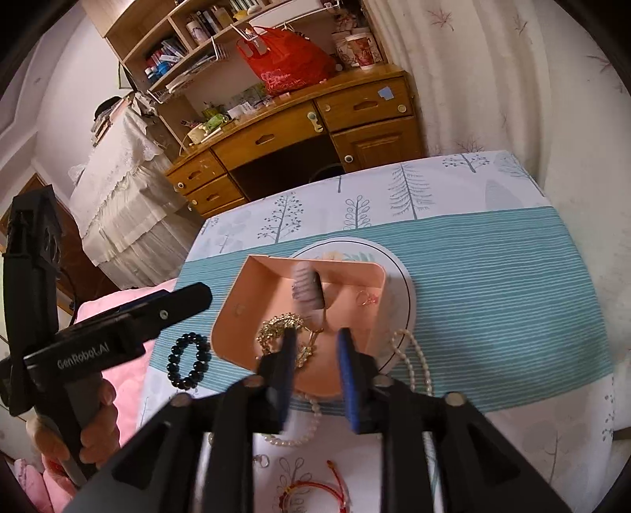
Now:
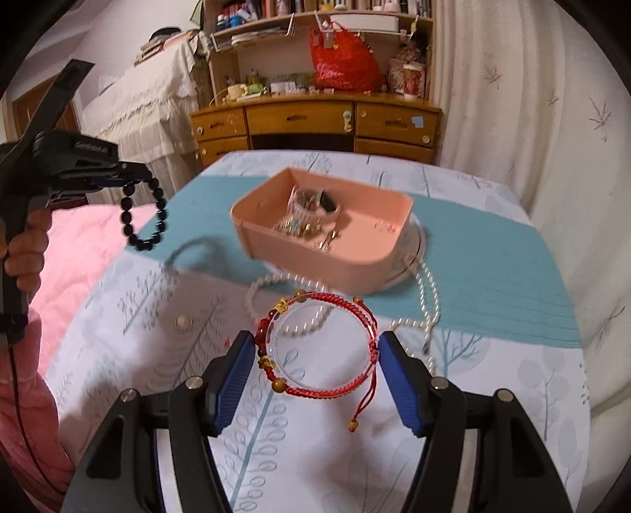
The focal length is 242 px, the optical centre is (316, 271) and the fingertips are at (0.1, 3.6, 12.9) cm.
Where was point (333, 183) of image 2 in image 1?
[298, 264]
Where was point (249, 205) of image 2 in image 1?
[226, 322]
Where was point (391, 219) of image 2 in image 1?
[371, 287]
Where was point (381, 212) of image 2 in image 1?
[359, 281]
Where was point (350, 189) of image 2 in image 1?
[317, 267]
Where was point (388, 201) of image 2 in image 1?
[362, 271]
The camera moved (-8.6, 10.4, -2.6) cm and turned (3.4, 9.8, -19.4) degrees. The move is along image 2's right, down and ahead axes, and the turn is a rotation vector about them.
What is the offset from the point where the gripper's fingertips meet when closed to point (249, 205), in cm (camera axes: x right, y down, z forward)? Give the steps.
Match in image 1: (226, 322)
Lens distortion: small
With the camera's turn undone = (226, 322) rotated by (-3.4, -9.8, 19.4) degrees = (158, 298)
Shift in y = 298 − 205 = 93 px
Pixels from centre = 298 − 271 = 27 px
Depth = (focal length × move down − pixels from centre × move ahead) ÷ shift = (242 × 10.4 − 27 × (-2.6)) ÷ 93 = (2516.8 − (-70.2)) ÷ 93 = 2587 ÷ 93 = 27.8 cm
Right of the camera ≈ -8.1 cm
Down from the camera ≈ -8.0 cm
Offset = (right, down, depth) − fingertips = (-8.1, -8.0, 27.8) − (0.1, 3.6, 12.9) = (-8.2, -11.6, 14.9) cm
Between the fingers? no
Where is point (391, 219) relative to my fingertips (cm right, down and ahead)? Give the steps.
Match in image 1: (371, 287)
Lens distortion: small
With the camera's turn undone = (371, 287) rotated by (-3.4, -9.8, 19.4) degrees = (319, 311)
Shift in y = 311 − 219 = 92 px
Pixels from centre = 311 − 271 = 40 px
Depth = (focal length × move down − pixels from centre × move ahead) ÷ shift = (242 × 10.4 − 40 × (-2.6)) ÷ 92 = (2516.8 − (-104)) ÷ 92 = 2620.8 ÷ 92 = 28.5 cm
Right of the camera ≈ 9.4 cm
Down from the camera ≈ -6.5 cm
Offset = (right, down, depth) − fingertips = (9.4, -6.5, 28.5) − (0.1, 3.6, 12.9) = (9.3, -10.1, 15.6) cm
Between the fingers? no
